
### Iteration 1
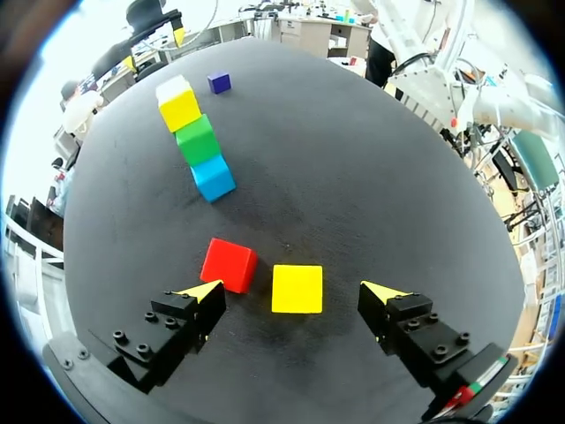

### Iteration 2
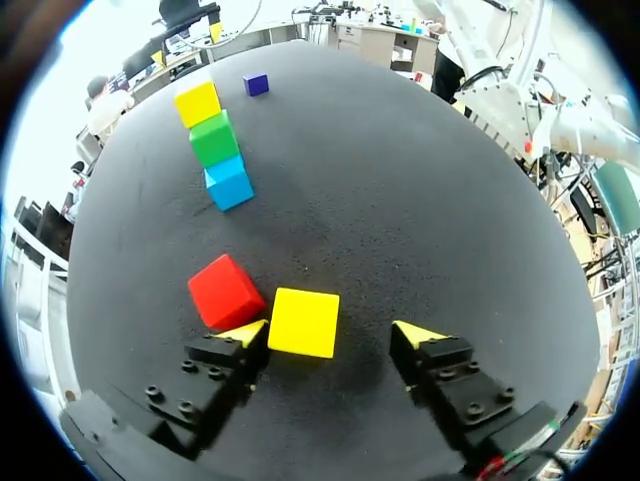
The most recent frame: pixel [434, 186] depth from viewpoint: 169 millimeters
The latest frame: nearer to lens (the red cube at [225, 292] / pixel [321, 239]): the red cube at [225, 292]
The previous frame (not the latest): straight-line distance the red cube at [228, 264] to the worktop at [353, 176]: 145 millimeters
